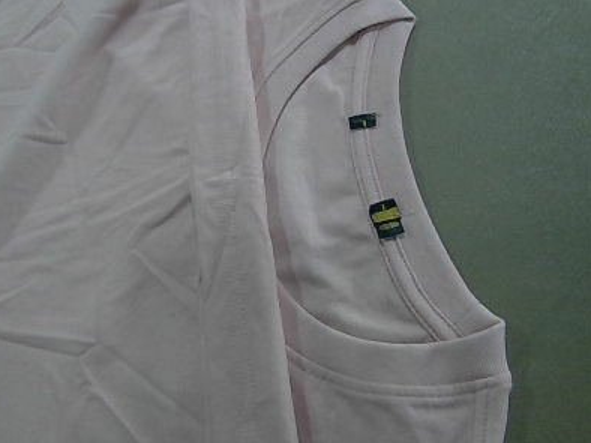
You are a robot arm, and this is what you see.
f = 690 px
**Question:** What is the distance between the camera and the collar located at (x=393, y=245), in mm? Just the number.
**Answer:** 295

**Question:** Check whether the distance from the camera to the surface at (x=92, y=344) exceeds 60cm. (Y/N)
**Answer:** N.

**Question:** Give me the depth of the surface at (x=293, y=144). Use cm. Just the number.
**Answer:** 33

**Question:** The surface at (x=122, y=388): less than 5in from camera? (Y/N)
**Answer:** N.

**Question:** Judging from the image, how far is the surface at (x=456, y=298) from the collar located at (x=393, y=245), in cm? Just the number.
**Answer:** 3

